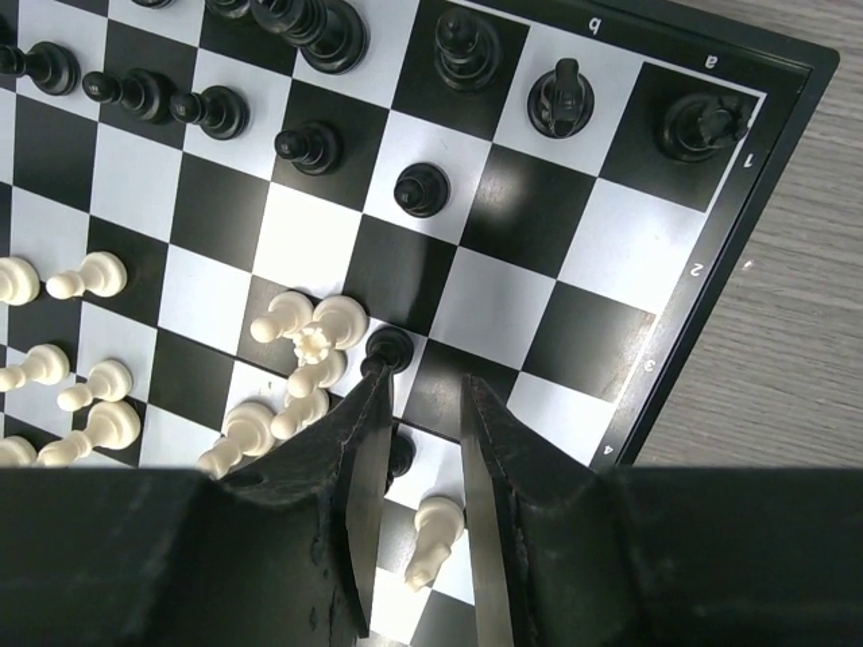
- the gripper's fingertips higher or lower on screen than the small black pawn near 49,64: Lower
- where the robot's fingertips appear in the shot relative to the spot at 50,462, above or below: Above
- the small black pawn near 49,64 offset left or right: Left: 116 mm
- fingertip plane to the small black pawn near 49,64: 82 mm
